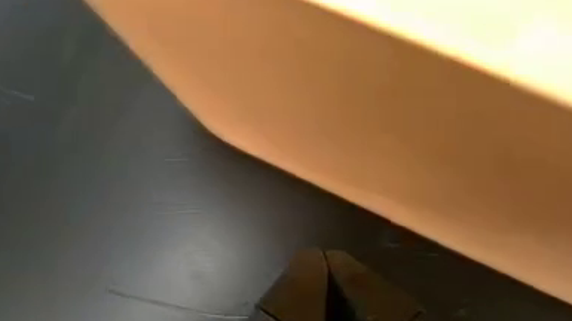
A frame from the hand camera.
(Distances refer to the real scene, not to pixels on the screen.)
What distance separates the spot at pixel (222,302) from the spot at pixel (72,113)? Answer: 0.090 metres.
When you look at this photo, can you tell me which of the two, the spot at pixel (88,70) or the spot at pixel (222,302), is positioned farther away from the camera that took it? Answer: The spot at pixel (88,70).
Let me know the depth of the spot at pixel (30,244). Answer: 0.160 metres.
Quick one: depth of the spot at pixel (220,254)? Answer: 0.159 metres.
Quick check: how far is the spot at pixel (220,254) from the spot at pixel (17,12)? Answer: 0.131 metres.
